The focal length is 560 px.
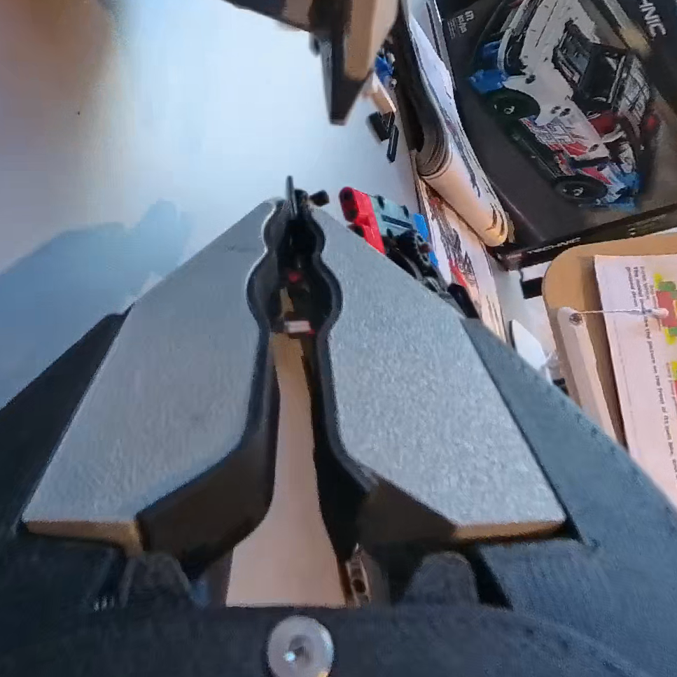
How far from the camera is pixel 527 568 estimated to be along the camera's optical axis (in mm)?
66

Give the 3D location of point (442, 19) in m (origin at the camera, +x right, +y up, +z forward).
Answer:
(0.149, 0.475, 0.782)

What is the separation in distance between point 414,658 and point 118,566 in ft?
0.10

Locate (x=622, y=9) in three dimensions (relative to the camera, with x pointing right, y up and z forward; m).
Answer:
(0.341, 0.407, 0.665)

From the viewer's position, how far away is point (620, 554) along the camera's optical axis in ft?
0.22

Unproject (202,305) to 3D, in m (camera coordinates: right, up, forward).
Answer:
(-0.024, 0.007, 0.096)

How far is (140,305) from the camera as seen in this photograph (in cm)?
9.6

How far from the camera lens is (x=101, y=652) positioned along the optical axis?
52mm

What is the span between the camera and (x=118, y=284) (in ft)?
0.56

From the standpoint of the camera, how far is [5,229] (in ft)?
0.46

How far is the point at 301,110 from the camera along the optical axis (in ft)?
1.04

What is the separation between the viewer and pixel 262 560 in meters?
0.21

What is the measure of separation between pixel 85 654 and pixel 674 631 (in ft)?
0.18

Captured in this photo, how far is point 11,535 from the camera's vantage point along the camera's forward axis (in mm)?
64
